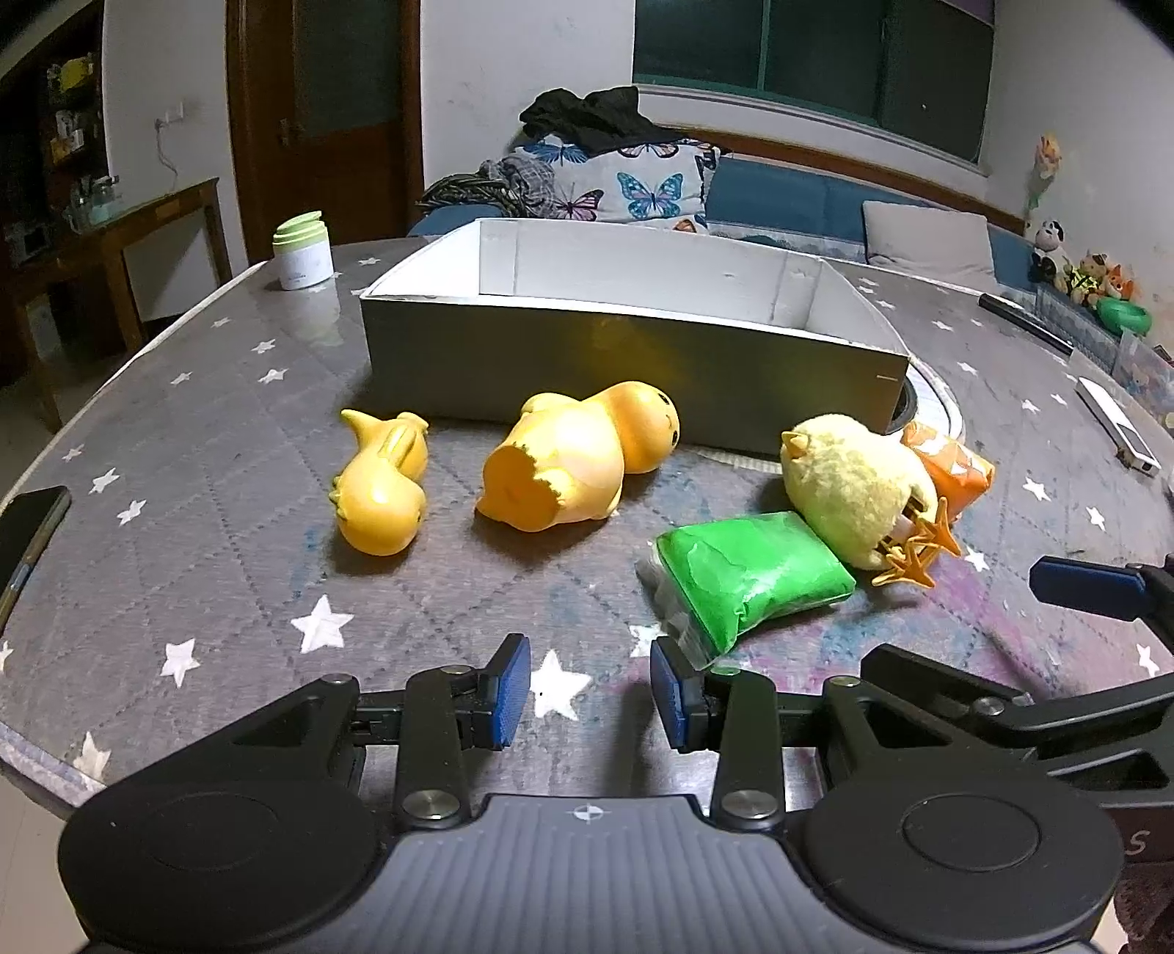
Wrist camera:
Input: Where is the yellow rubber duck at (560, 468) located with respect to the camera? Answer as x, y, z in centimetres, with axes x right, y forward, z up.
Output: (-1.1, 19.8, 1.7)
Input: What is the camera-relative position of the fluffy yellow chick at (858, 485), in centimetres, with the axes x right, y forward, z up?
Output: (10.1, 19.0, 1.2)
